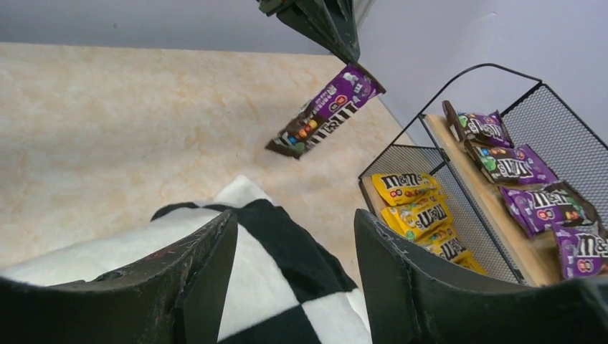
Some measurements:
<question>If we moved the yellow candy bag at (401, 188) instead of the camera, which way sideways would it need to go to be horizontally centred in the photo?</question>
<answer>Left.</answer>
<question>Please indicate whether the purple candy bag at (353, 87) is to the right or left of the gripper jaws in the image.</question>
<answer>Right.</answer>
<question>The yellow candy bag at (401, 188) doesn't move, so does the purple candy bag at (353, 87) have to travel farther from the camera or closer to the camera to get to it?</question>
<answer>Farther.</answer>
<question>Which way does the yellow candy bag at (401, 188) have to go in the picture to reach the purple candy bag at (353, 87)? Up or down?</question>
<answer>Up.</answer>
